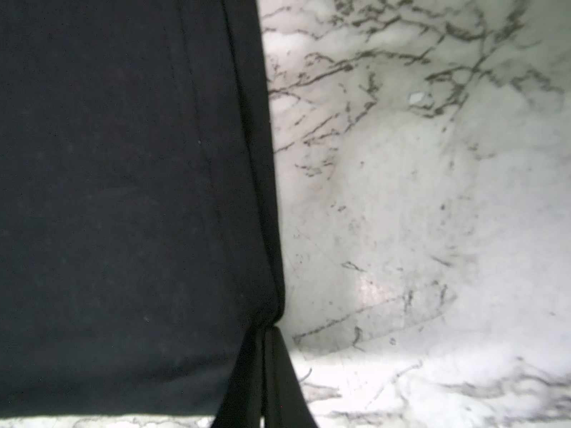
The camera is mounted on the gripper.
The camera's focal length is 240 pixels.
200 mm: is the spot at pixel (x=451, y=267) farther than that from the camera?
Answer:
No.
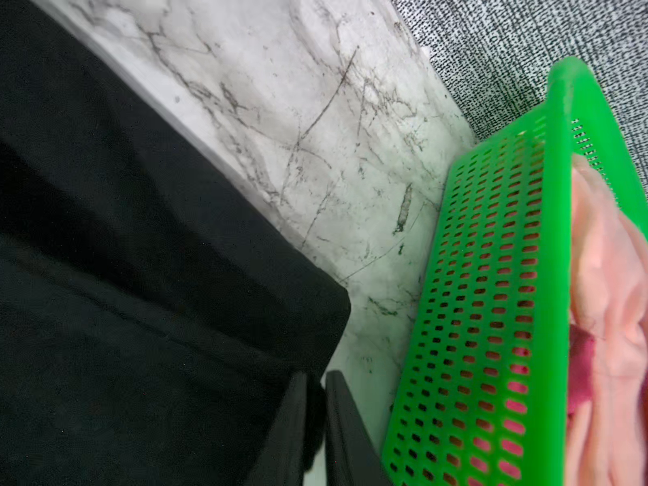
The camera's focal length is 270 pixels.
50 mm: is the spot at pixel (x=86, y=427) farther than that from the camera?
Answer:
Yes.
